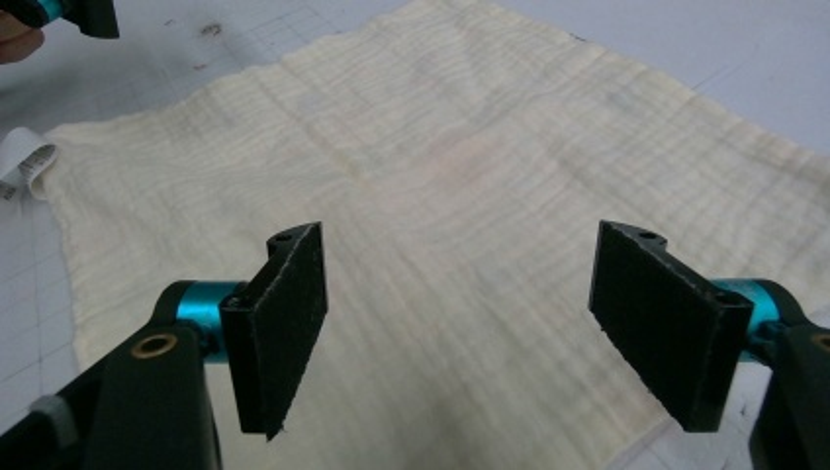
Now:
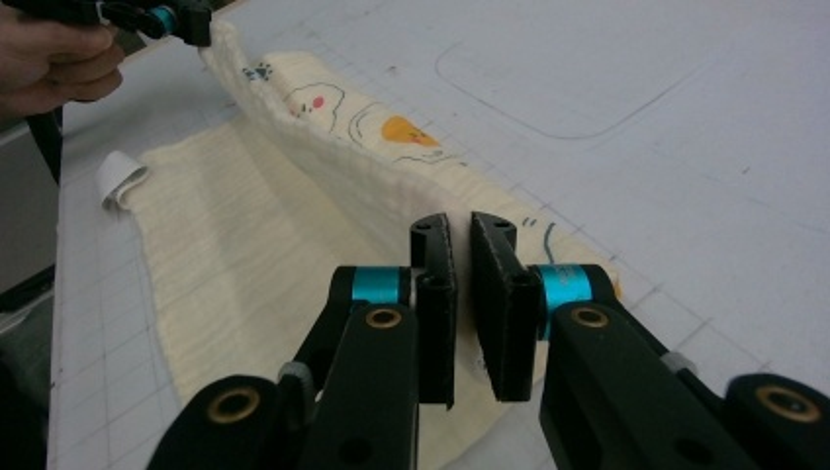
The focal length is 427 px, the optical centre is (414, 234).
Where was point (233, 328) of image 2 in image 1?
hidden
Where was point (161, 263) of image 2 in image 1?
[83, 266]
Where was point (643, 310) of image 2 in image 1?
hidden
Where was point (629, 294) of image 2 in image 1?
hidden
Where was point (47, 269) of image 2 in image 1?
out of view
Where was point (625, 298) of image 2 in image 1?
hidden
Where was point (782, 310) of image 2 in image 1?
hidden
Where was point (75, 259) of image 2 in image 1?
out of view
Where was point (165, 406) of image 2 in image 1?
hidden
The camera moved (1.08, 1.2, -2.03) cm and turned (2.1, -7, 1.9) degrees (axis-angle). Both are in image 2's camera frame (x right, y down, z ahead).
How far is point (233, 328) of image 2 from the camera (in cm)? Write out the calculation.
Match in image 1: hidden, so can't triangulate
Depth ≈ 19.8 cm
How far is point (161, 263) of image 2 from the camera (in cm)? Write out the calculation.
Match in image 1: (83, 266)
Lens distortion: small
Corrected for the turn = (83, 266) rotated by (-2.1, 7, -1.9) degrees = (160, 288)
Disparity in y = 288 - 263 = 25 px
Pixels from centre = 288 - 234 = 54 px
Depth = (focal length * move down - pixels from centre * move ahead) / disparity = (427 * 1.2 - 54 * (-2.03)) / 25 = (512.4 - (-109.62)) / 25 = 622.02 / 25 = 24.9 cm
